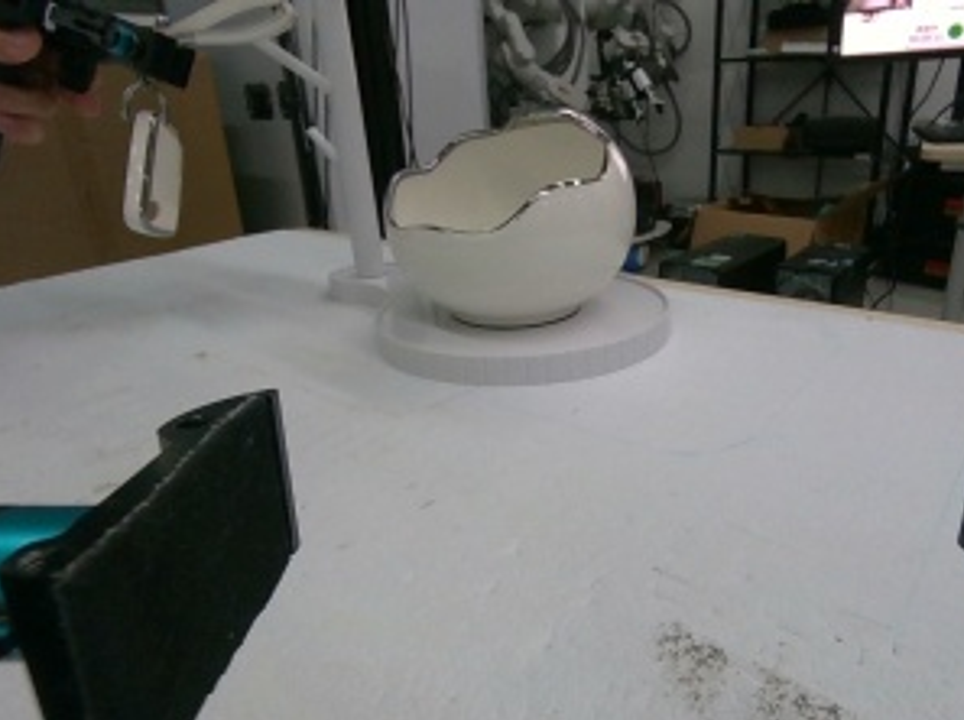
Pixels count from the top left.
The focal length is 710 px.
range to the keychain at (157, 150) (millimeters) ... 383
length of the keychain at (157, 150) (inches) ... 3.4
